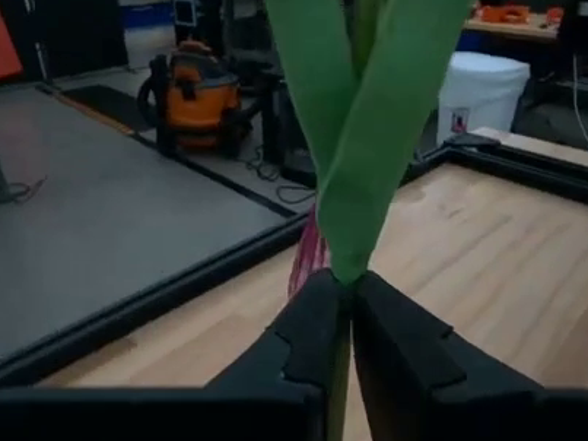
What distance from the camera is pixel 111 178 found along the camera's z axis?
264.0 cm

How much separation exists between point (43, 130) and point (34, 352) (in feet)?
11.308

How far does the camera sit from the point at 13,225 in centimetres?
220.8

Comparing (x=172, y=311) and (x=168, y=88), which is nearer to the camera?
(x=172, y=311)

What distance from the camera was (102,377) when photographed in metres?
0.342

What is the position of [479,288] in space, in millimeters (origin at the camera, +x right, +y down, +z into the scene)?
(166, 61, 420)

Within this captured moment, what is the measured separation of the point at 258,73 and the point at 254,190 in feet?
2.684

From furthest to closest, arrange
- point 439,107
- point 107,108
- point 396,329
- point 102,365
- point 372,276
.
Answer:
point 107,108 → point 439,107 → point 102,365 → point 372,276 → point 396,329

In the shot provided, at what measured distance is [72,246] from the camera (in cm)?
204.9

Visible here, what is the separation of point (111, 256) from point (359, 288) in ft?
6.684

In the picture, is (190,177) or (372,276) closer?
(372,276)

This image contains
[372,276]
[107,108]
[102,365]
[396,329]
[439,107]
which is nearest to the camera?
[396,329]

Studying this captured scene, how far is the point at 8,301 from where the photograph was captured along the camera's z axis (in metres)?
1.736

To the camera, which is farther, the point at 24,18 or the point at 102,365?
the point at 24,18

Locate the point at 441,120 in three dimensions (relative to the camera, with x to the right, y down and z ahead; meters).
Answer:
(0.806, -0.547, 2.554)

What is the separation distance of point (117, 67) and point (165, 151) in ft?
7.116

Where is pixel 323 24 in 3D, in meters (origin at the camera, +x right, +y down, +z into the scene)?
(0.005, -0.037, 0.088)

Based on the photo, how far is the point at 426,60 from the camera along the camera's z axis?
0.276 ft

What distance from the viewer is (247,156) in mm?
2862

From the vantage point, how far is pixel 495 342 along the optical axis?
1.188ft

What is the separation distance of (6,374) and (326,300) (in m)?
0.326

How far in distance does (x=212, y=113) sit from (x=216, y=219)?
82.3 centimetres

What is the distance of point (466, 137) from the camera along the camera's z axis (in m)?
0.691
